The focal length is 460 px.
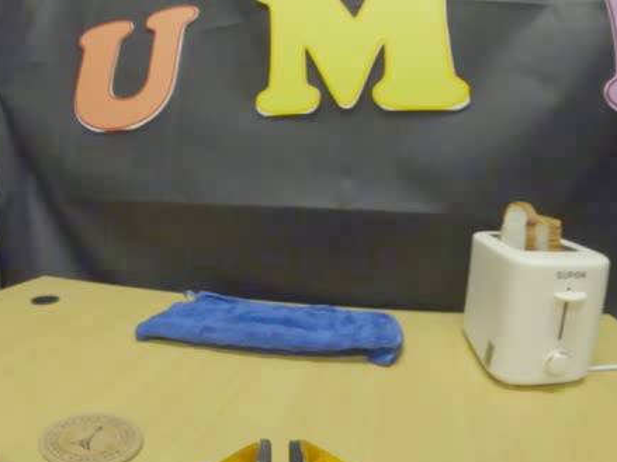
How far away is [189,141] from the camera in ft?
2.64

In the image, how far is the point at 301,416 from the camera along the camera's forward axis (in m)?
0.41

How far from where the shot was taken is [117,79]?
85.4 centimetres

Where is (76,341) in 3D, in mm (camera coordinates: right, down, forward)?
(-329, 178, 560)

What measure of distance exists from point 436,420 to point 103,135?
0.85 meters

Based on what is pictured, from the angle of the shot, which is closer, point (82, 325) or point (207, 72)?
point (82, 325)

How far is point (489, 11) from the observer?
58.6cm

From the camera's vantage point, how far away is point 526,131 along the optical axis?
1.942 ft

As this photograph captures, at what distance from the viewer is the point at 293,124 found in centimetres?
74.0

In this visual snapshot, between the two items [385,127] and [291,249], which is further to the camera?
[291,249]

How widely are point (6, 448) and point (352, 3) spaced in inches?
33.27

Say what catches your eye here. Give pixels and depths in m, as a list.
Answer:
- round coaster [90, 441]: 0.325 m
- blue cloth [270, 323]: 0.608 m
- white toaster [536, 305]: 0.424 m

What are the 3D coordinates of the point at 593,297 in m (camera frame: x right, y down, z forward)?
(0.306, 0.076, 0.405)

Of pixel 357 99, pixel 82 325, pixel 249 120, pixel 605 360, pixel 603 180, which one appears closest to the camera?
pixel 605 360

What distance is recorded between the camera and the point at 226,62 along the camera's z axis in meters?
0.77

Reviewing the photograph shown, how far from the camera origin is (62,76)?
0.89m

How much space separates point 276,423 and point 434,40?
0.64 meters

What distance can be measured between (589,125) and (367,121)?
35.1cm
